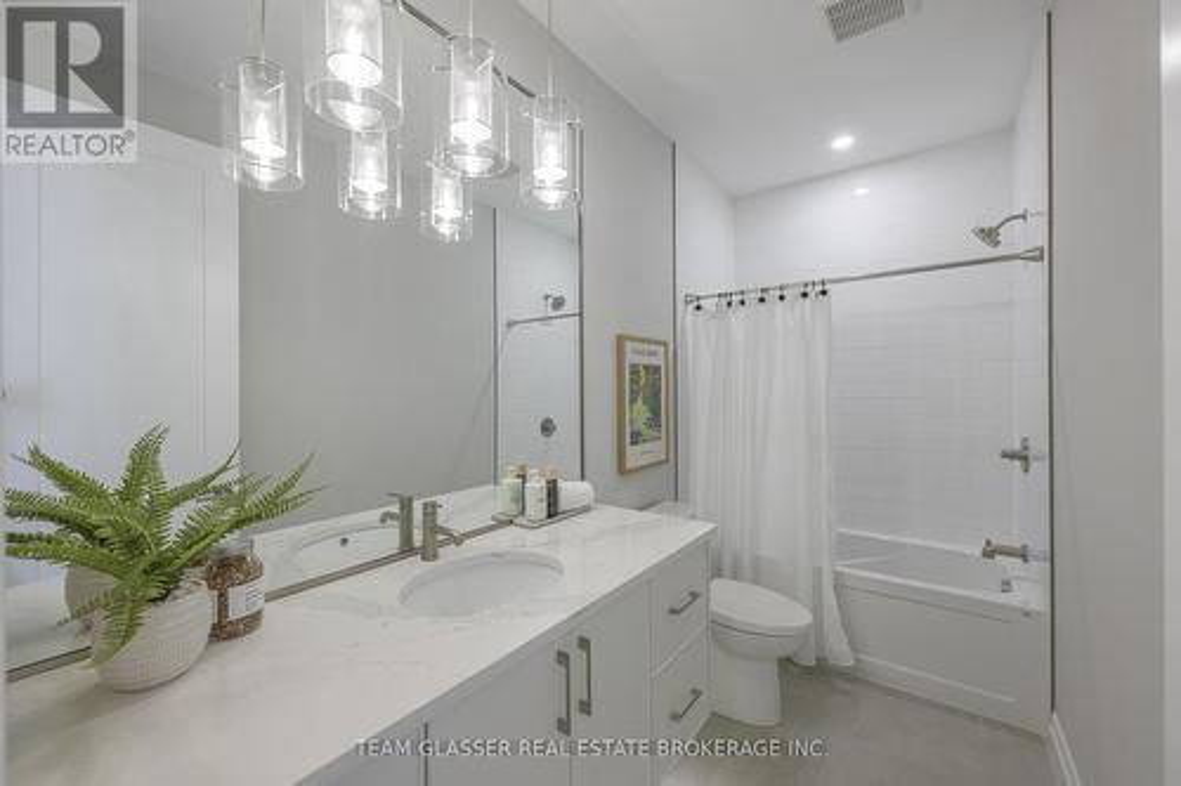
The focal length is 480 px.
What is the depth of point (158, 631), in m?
0.721
